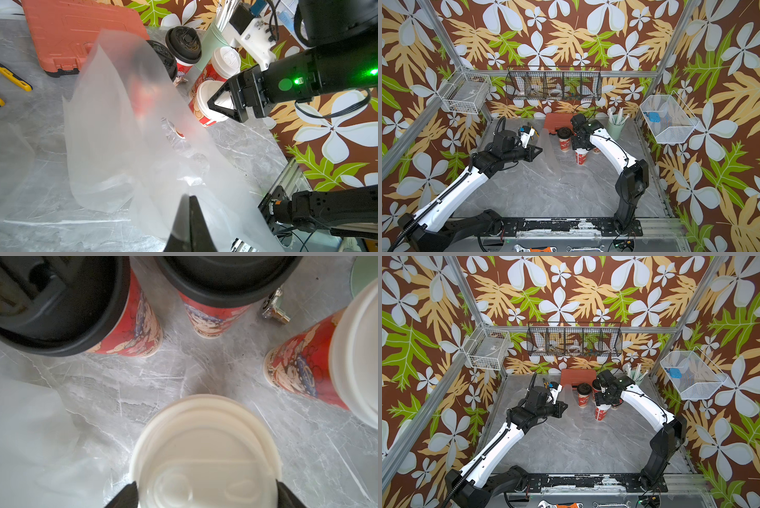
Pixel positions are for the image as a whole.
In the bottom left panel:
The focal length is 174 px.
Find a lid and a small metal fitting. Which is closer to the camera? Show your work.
Lid: at (205, 482), depth ~ 8.8 cm
Small metal fitting: at (274, 309), depth ~ 23.6 cm
Compare the depths: 8.8 < 23.6
Closer: lid
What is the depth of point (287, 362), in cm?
17.8
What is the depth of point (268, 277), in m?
0.091
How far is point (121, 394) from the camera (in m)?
0.267
